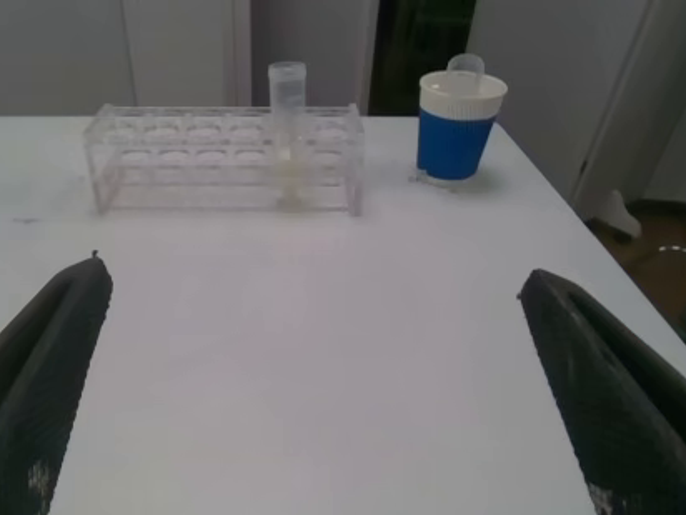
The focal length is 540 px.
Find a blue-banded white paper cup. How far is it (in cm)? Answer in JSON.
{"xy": [462, 92], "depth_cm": 48.7}
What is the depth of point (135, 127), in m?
0.50
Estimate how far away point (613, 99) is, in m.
1.43
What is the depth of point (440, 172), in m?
0.52
